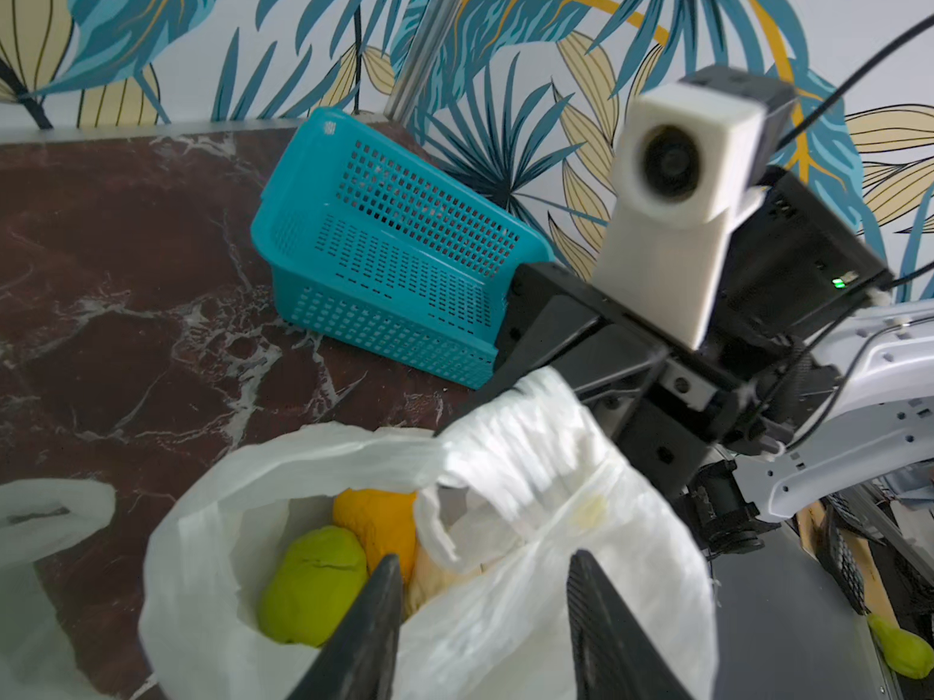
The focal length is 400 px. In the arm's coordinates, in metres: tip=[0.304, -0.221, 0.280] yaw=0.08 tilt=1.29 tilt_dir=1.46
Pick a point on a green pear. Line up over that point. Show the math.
Green pear: at (315, 584)
Spot straight below the gripper: (250, 682)
Gap right in the image: about 0.008 m
Gap up in the image: about 0.038 m
Image right, in the arm's axes = (cos(yaw), sin(yaw)) = (cos(0.08), sin(0.08)) = (0.997, 0.080)
Image up, in the arm's axes = (-sin(yaw), cos(yaw)) = (-0.080, 0.997)
Move = gap right * image right + gap up * image up = 0.008 * (0.997, 0.080) + 0.038 * (-0.080, 0.997) = (0.005, 0.039) m
Goal = tip + move = (0.304, -0.221) + (0.005, 0.039) = (0.309, -0.182) m
Distance to move = sqrt(0.005^2 + 0.039^2) = 0.039 m
Lined up to begin with (within 0.02 m)? 0.039 >= 0.02, so no
